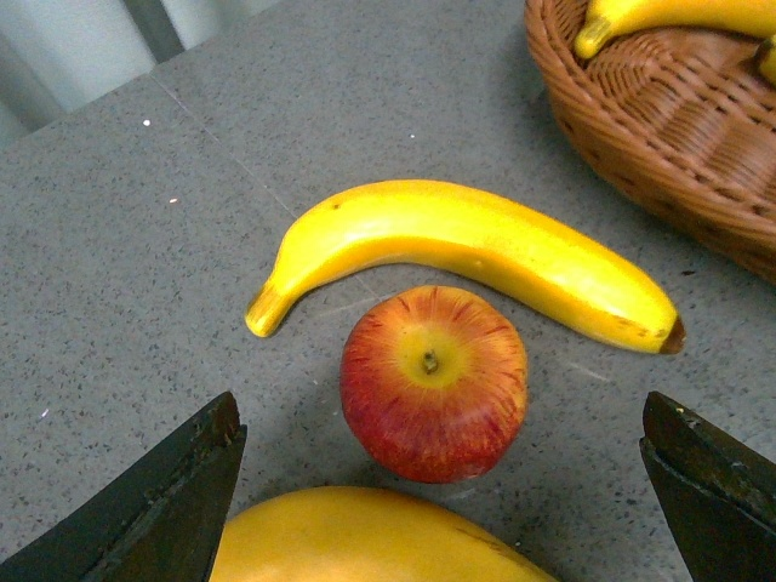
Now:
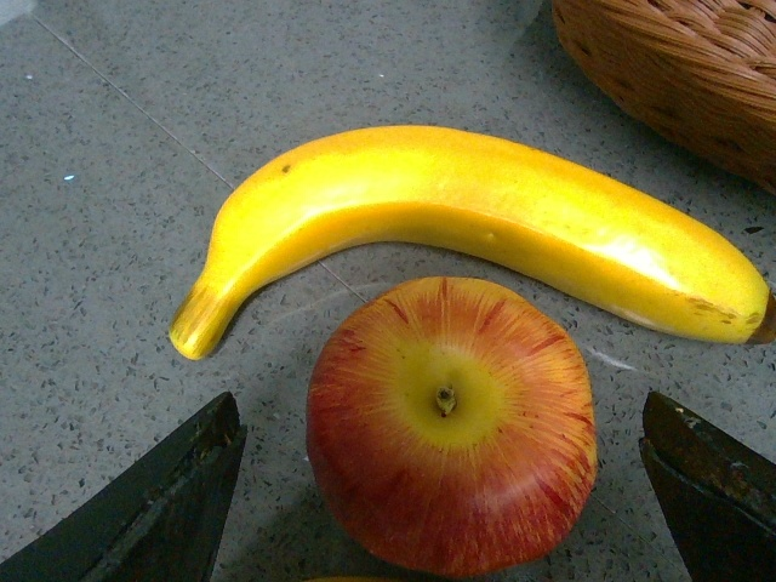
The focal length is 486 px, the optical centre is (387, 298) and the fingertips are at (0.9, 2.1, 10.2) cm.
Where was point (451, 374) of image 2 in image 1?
[434, 345]
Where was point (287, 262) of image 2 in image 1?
[331, 272]
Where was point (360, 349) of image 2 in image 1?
[378, 326]
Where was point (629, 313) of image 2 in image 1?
[579, 327]
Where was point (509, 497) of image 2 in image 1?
[461, 418]
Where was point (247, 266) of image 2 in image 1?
[303, 273]
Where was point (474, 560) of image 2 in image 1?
[436, 454]
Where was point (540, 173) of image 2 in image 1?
[516, 221]
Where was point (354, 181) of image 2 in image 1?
[383, 218]
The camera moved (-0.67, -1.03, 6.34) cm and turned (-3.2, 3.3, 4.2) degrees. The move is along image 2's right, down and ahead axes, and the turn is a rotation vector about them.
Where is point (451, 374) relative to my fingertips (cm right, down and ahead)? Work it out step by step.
Match in image 1: (434, 345)
Lens distortion: small
With the camera's turn undone = (434, 345) rotated by (3.2, -3.3, -4.2) degrees = (408, 315)
Shift in y = 315 - 374 = -59 px
Pixels from centre = 315 - 298 = 17 px
Depth = (focal length * move down - pixels from centre * move ahead) / shift = (486 * (-1.03) - 17 * 6.34) / (-59) = (-500.58 - 107.78) / (-59) = -608.36 / (-59) = 10.3 cm
Right of the camera = (x - centre x) * depth / focal length = (451 - 387) * 10.3 / 486 = 1.4 cm
Down from the camera = (y - centre y) * depth / focal length = (374 - 298) * 10.3 / 486 = 1.6 cm
From the fingertips = (right, down, depth) - fingertips = (1.4, 1.6, 10.3) - (0.9, 2.1, 10.2) = (0.5, -0.5, 0.1) cm
Between the fingers? yes
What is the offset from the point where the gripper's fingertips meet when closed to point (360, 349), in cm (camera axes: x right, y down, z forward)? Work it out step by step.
Match in image 1: (378, 326)
Lens distortion: small
With the camera's turn undone = (378, 326) rotated by (3.2, -3.3, -4.2) degrees = (351, 300)
Shift in y = 300 - 349 = -49 px
Pixels from centre = 300 - 298 = 2 px
Depth = (focal length * move down - pixels from centre * move ahead) / shift = (486 * (-1.03) - 2 * 6.34) / (-49) = (-500.58 - 12.68) / (-49) = -513.26 / (-49) = 10.5 cm
Right of the camera = (x - centre x) * depth / focal length = (360 - 387) * 10.5 / 486 = -0.6 cm
Down from the camera = (y - centre y) * depth / focal length = (349 - 298) * 10.5 / 486 = 1.1 cm
From the fingertips = (right, down, depth) - fingertips = (-0.6, 1.1, 10.5) - (0.9, 2.1, 10.2) = (-1.5, -1.0, 0.3) cm
Between the fingers? maybe
